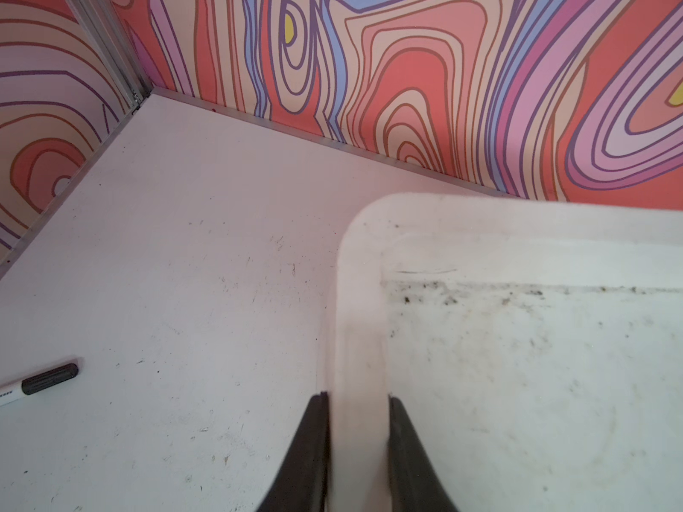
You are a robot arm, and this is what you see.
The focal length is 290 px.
From this vantage point, how far off is the spot at pixel (391, 413)? Roughly is fine. Write numbers in words.
Eighty-three millimetres
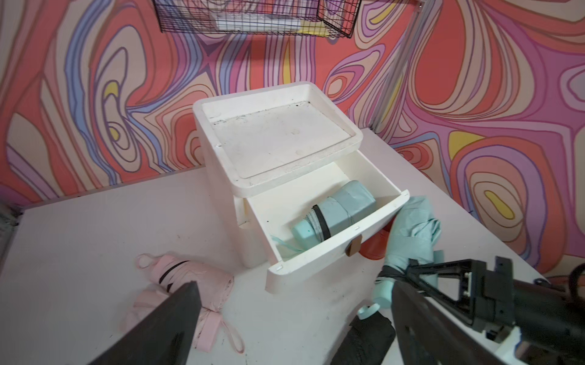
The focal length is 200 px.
From this vantage point, how far off is the spot at pixel (218, 60)? Roughly is fine. Write numbers in words.
Five hundred twenty-four millimetres
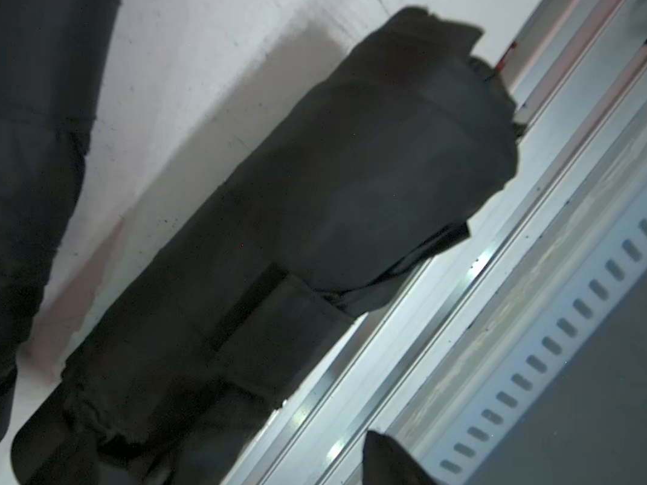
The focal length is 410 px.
From this vantage point, how far off is the spot at pixel (80, 157)? Roughly is fine. Write numbers in words.
Eighty-nine millimetres
